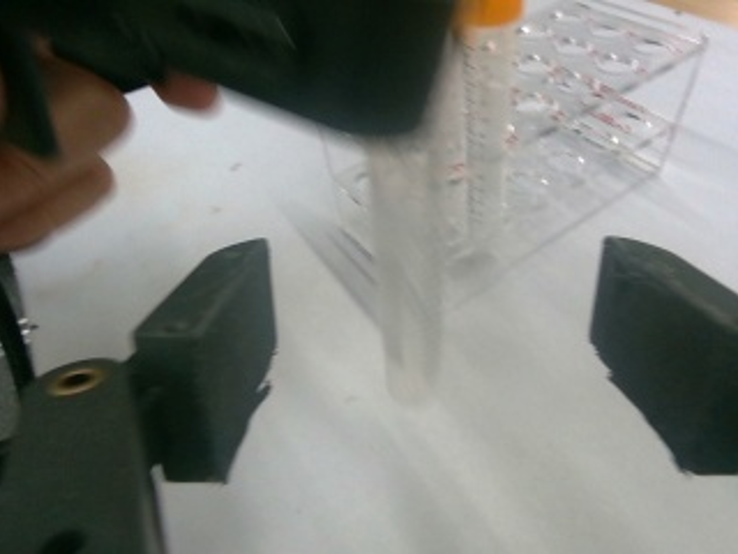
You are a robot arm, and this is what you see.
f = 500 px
### From where the camera sits, does the spot at pixel <321, 234> lie nearer than the spot at pixel <639, 308>?
No

### Compare the depth of the spot at pixel <393, 93> and the spot at pixel <469, 98>; which is closer to the camera?
The spot at pixel <393, 93>

### Checking: how far is the spot at pixel <635, 298> from the spot at pixel <337, 444> (centimetres)?
About 13 cm

### Camera-to-spot at pixel <42, 298> range (centimetres)?
About 26 cm

### camera to the spot at pixel <635, 298> distance pls
Measure in centimetres.
About 8 cm

### The spot at pixel <639, 308> from the spot at pixel <321, 234>, distance (centimetres)?
About 20 cm

### In this picture, how far from the camera is the spot at pixel <337, 444> (centimetres)?
About 19 cm

